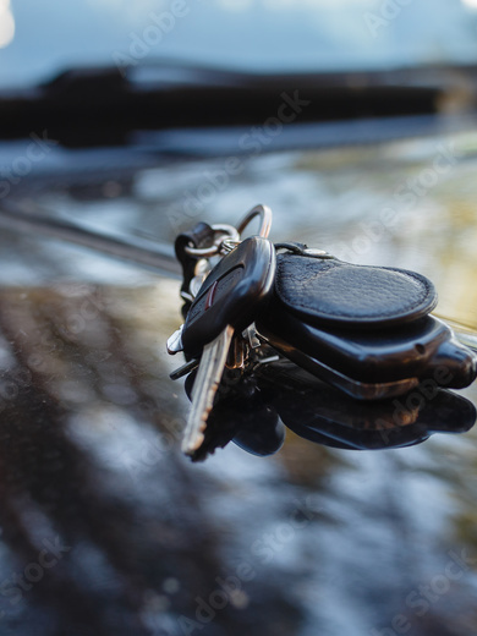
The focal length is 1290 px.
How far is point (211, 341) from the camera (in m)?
0.32
